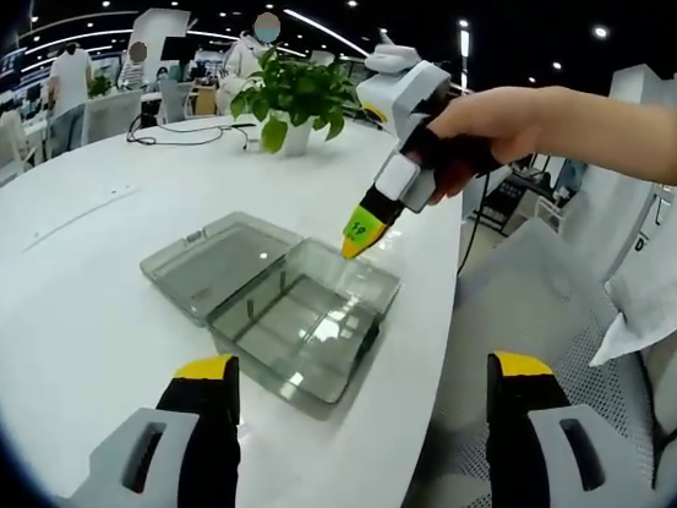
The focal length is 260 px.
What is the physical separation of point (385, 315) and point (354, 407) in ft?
0.284

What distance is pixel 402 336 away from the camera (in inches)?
10.31

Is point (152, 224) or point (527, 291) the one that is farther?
point (152, 224)

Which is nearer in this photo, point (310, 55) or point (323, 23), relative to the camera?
point (323, 23)

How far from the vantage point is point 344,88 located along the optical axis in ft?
1.913

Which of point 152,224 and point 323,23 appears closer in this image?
point 152,224

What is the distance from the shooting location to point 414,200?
196 mm

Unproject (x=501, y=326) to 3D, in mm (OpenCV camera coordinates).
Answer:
(181, 84, 241)

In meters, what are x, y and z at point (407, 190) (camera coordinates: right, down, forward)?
(0.053, -0.049, 0.191)

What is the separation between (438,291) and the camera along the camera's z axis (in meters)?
0.338

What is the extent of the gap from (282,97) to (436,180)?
52.8 centimetres

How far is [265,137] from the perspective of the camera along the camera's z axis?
0.585 metres

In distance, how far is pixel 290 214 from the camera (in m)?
0.421

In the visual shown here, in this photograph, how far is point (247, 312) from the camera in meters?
0.225

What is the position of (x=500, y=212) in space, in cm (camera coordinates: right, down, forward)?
(193.1, -49.2, 263.7)

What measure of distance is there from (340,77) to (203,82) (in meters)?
4.534

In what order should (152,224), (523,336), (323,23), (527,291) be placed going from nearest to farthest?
1. (523,336)
2. (527,291)
3. (152,224)
4. (323,23)

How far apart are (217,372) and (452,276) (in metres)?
0.371

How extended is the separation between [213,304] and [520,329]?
301mm

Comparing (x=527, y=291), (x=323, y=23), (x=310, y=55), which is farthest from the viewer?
(x=310, y=55)

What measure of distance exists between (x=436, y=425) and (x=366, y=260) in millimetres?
237

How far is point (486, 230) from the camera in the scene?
259.9 cm

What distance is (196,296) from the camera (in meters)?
0.208
